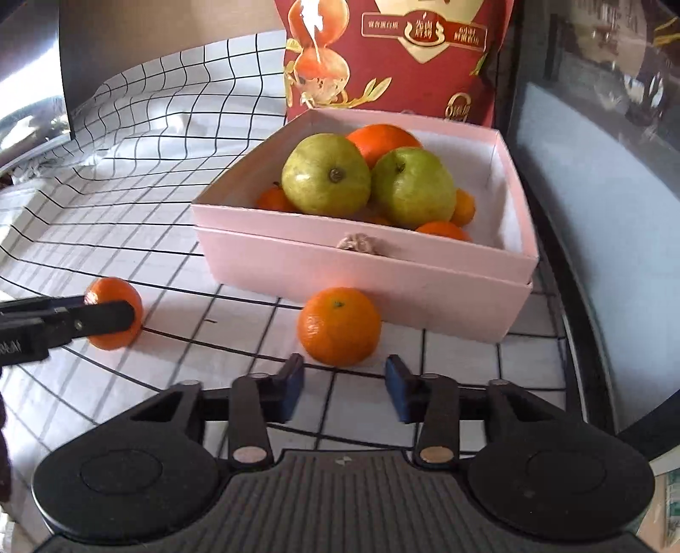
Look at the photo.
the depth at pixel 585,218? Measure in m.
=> About 0.153 metres
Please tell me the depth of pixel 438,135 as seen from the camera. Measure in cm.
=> About 27.2 centimetres
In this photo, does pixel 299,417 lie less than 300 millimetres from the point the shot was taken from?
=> Yes
